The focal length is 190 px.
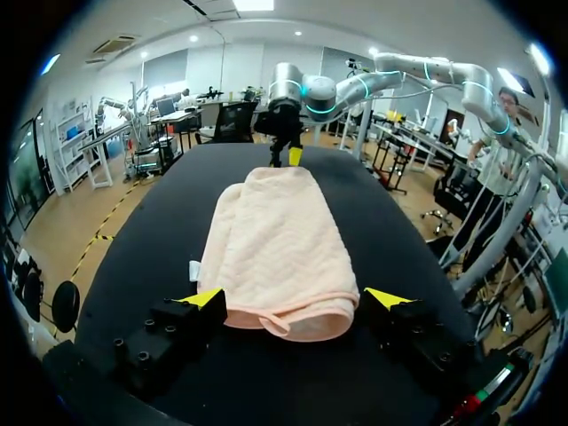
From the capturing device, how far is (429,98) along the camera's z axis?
296.3cm

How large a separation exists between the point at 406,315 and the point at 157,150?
2.411 meters

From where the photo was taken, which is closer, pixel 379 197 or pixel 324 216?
pixel 324 216

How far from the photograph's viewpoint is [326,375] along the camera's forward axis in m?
0.155

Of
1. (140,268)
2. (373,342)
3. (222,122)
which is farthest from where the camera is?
(222,122)

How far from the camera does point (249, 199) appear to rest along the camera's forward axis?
330mm

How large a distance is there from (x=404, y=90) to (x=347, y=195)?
14.963 feet

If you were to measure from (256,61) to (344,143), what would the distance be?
2.384 metres

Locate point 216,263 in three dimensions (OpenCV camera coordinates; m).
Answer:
(-0.108, 0.063, 0.251)

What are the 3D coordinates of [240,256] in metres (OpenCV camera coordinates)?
(-0.065, 0.048, 0.230)

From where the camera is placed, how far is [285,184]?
1.213ft

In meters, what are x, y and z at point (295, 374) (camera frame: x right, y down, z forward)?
(0.006, 0.171, 0.156)

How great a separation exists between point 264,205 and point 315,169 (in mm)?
301

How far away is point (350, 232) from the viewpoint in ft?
1.149

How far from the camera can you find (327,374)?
6.11 inches

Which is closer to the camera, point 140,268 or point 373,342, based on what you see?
point 373,342

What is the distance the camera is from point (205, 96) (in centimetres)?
273.4

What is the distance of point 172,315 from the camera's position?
6.8 cm

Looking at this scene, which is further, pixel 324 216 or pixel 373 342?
pixel 324 216

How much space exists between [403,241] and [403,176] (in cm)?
288.1

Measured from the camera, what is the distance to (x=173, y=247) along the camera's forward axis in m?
0.270

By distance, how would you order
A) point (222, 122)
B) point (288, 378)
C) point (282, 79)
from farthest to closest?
point (222, 122), point (282, 79), point (288, 378)

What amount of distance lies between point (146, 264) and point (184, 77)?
176.11 inches
